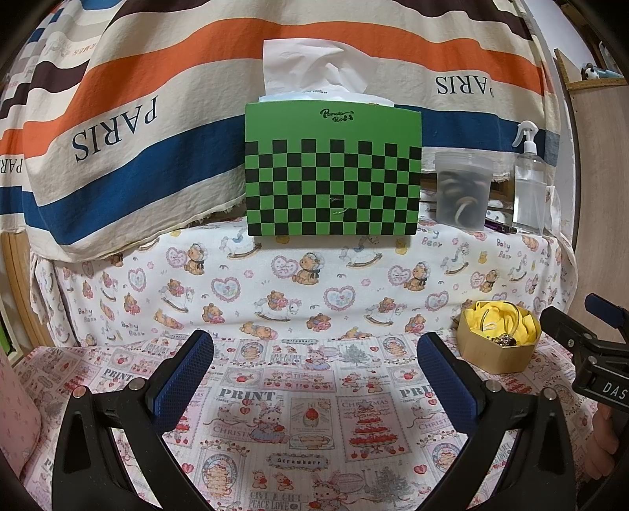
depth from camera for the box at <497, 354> approx. 19.4 centimetres
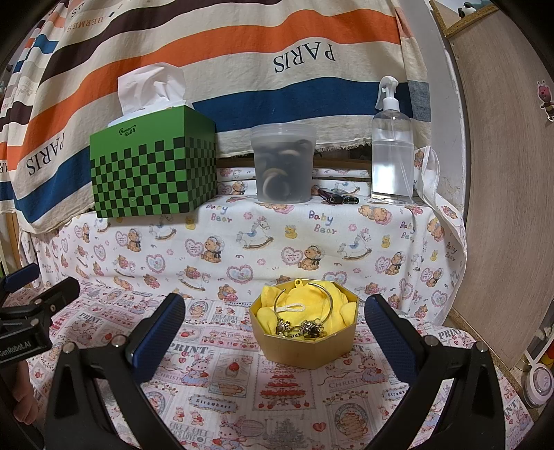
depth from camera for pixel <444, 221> approx. 24.2 centimetres
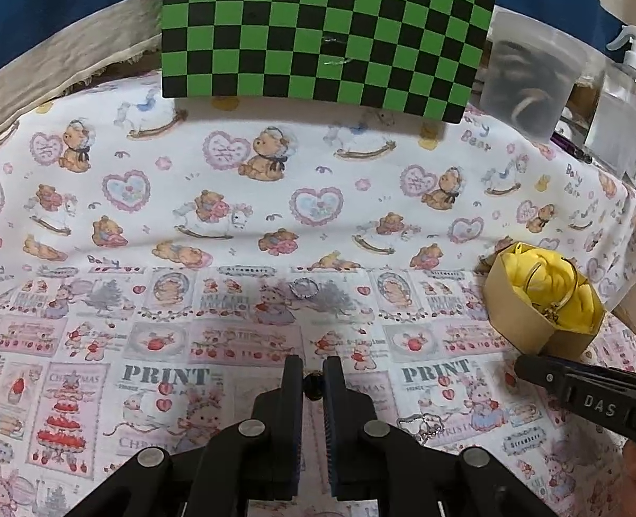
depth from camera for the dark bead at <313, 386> approx. 12.4 centimetres
